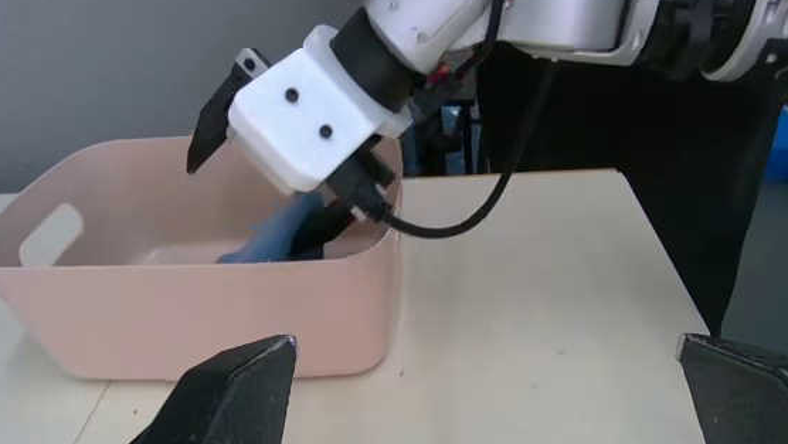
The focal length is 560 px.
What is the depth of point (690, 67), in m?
0.250
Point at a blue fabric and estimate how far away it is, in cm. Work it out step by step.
Pixel: (272, 241)
Opposite edges: (266, 222), (289, 250)
Span in the image = sqrt((289 - 266)**2 + (250 - 222)**2) = 36 px
Real span ~ 2.4 cm
Distance from the camera = focal length * real span / span in the image = 560 * 2.4 / 36 = 37.3 cm
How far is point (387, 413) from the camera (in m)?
0.323
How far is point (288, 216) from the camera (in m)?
0.358
